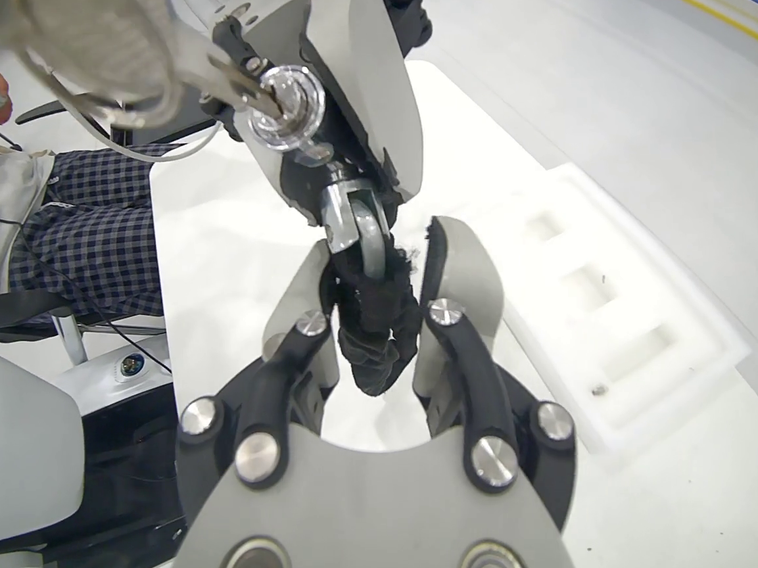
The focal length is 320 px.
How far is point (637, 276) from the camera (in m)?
0.361
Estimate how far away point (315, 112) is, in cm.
7.4
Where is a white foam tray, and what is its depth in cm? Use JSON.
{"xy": [621, 335], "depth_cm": 33.3}
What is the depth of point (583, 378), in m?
0.313
